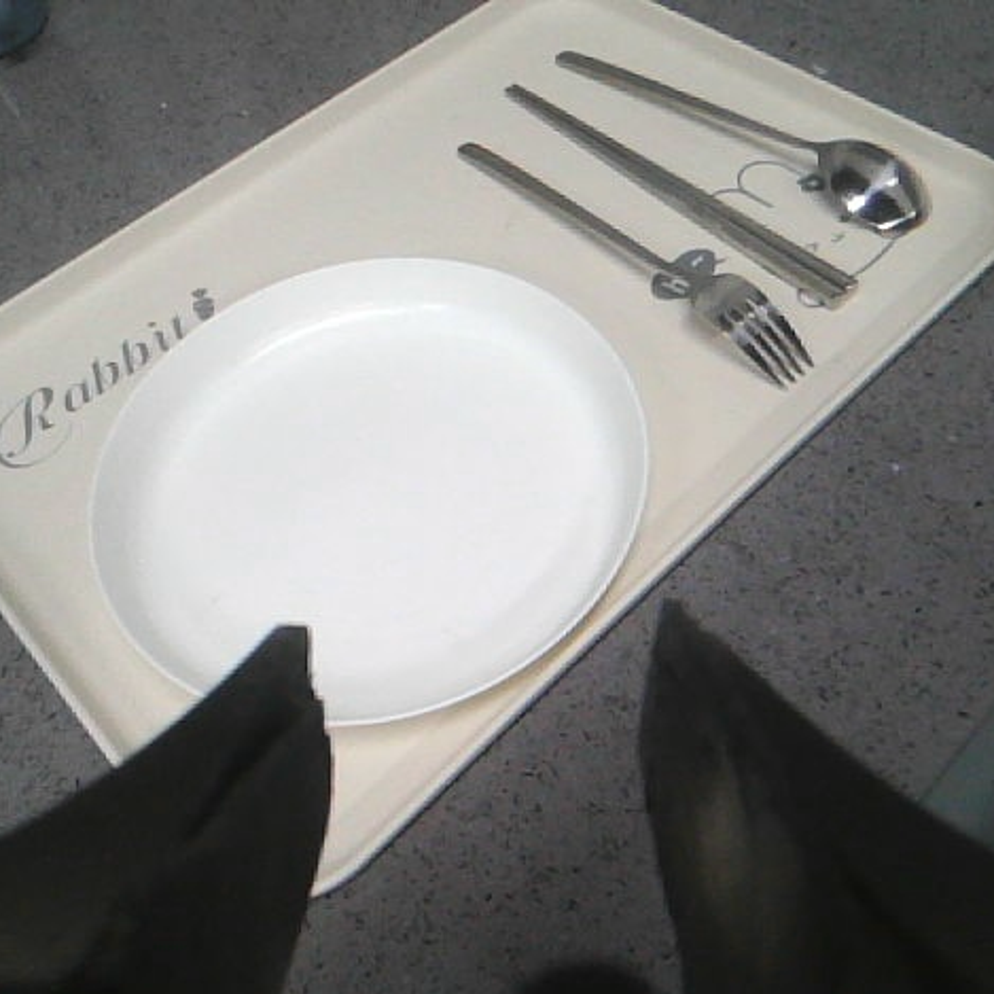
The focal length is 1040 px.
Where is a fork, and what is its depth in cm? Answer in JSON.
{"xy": [730, 302], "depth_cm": 37.2}
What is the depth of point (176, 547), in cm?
35.1
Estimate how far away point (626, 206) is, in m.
0.428
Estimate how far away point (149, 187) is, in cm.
47.2
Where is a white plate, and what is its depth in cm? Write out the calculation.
Pixel: (386, 456)
Edge pixels: (98, 572), (640, 410)
Apparent size = √((640 − 98)² + (572 − 410)²) = 566 px
Physical size ≈ 18.3 cm
Distance from the camera = focal length × physical size / apparent size = 1040 × 18.3 / 566 = 33.6 cm
